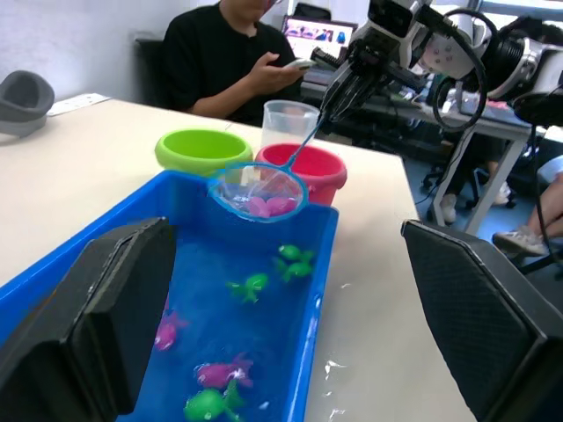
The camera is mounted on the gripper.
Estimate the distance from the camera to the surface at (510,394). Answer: 0.061m
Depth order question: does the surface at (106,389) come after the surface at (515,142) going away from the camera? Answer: No
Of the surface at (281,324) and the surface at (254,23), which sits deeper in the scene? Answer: The surface at (254,23)
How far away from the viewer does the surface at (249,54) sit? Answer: 1.030m
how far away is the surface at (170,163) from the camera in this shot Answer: 0.383m
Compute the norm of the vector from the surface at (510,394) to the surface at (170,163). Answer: 0.371m
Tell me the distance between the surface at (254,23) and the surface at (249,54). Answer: 0.098m
